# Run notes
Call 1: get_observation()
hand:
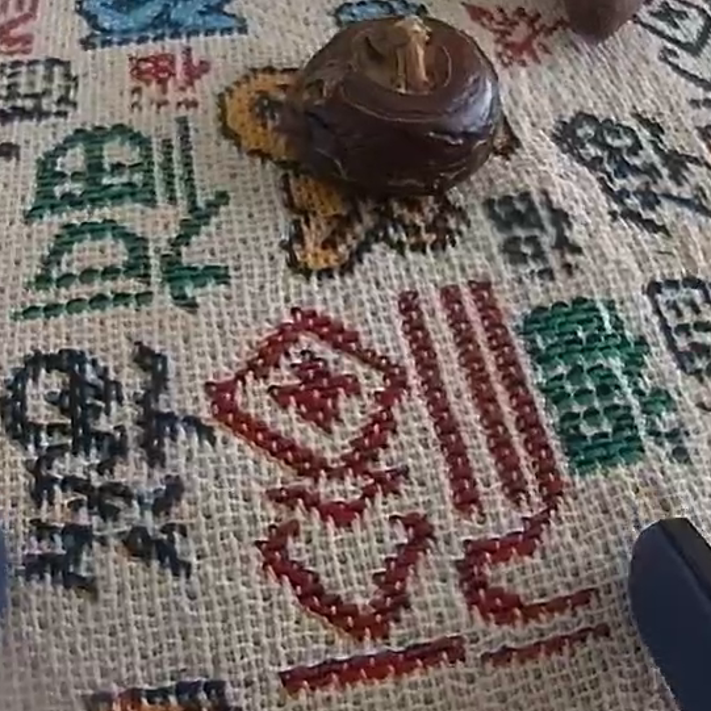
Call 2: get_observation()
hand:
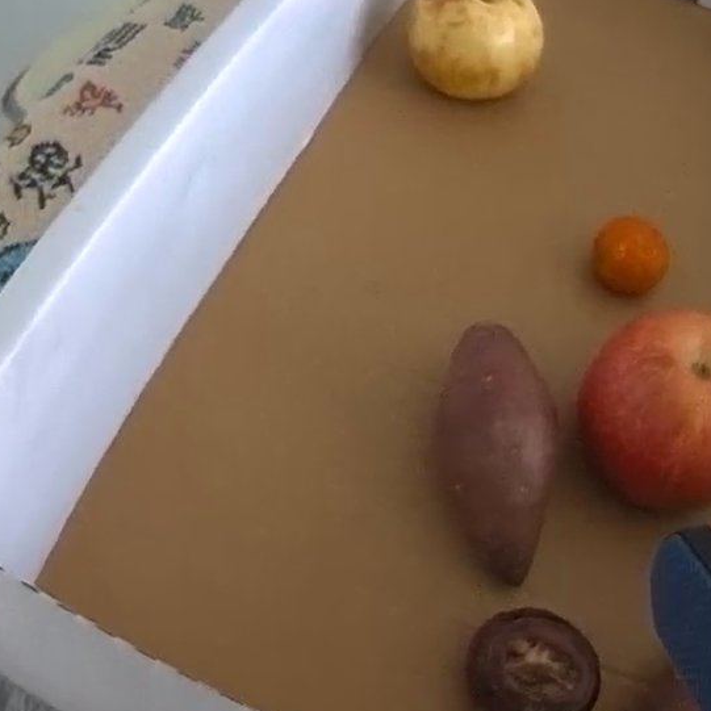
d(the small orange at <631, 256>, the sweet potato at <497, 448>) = 4.2 inches
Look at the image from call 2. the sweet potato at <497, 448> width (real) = 1.6 inches
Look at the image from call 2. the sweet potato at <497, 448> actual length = 2.9 inches
